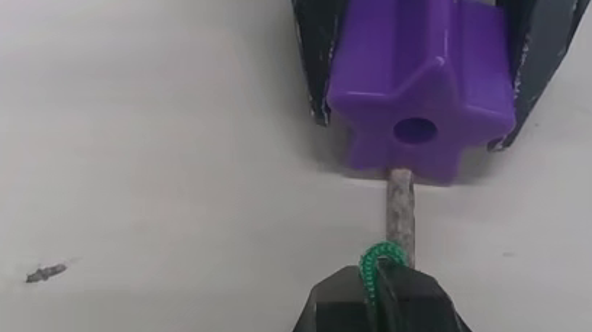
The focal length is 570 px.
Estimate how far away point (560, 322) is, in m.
0.10
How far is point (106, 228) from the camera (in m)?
0.11
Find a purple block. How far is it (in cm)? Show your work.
Position in the image: (421, 86)
Endpoints: (331, 78), (507, 57)
Span in pixels = sqrt((507 - 331)^2 + (78 - 57)^2) = 177 px
True span ≈ 3.0 cm
Depth = focal length * true span / span in pixels = 570 * 3.0 / 177 = 9.7 cm
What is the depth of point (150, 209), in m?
0.11
